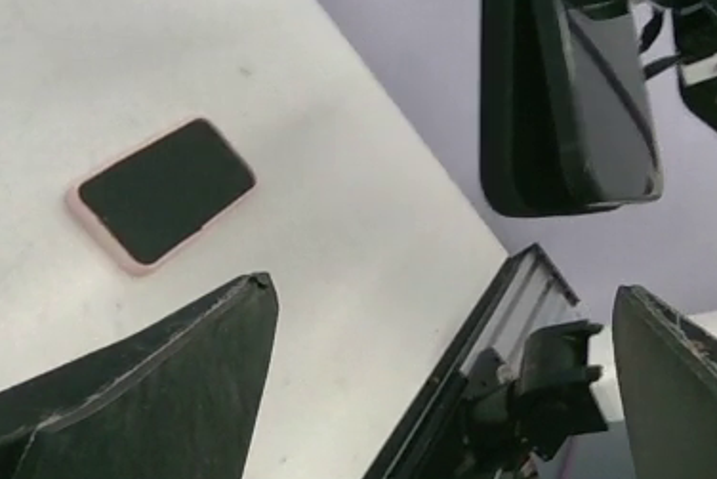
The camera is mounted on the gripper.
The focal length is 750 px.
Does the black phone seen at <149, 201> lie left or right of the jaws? left
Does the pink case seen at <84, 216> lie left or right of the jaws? left
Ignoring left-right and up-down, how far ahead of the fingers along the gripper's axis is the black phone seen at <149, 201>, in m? 0.249 meters
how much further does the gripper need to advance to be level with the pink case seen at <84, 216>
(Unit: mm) 216 millimeters
